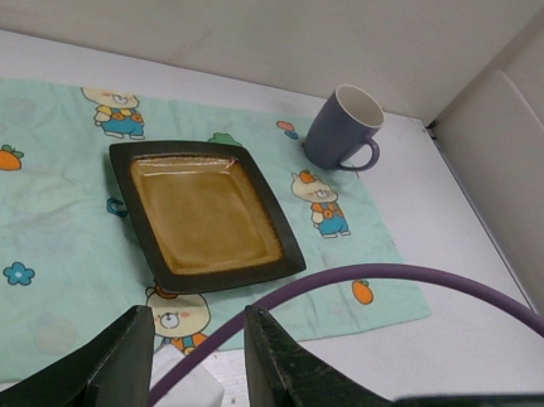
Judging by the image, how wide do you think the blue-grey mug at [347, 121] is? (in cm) ~9.6cm
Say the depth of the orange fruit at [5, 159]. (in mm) ~507mm
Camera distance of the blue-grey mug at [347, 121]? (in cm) ~65.5cm
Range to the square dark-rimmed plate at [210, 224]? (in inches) ~22.5in
